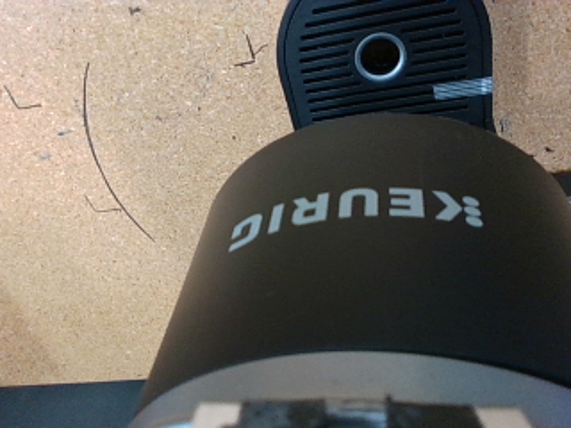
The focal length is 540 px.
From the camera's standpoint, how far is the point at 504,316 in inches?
3.72

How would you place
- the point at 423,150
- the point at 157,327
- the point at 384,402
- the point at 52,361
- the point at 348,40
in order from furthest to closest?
the point at 52,361 → the point at 157,327 → the point at 348,40 → the point at 423,150 → the point at 384,402

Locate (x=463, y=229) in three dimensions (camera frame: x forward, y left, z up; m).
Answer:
(0.110, -0.034, -0.003)

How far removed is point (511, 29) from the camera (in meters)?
0.319

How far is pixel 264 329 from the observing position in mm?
97

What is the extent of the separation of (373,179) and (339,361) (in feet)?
0.156

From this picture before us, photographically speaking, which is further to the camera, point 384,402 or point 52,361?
point 52,361

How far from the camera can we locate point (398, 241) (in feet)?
0.348

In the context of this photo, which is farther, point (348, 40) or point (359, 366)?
point (348, 40)

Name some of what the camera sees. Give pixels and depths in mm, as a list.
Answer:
- KEURIG logo (357, 211): 114 mm
- drip tray (384, 59): 312 mm

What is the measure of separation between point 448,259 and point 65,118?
36.0cm

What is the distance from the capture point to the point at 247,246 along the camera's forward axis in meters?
0.120

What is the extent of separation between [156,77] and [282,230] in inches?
11.07

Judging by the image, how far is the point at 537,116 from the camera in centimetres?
35.2

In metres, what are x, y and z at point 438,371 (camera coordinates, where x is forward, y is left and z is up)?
(0.085, -0.022, -0.025)

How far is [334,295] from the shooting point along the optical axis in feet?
0.320

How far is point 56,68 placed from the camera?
14.62 inches

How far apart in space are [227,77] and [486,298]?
0.294 metres
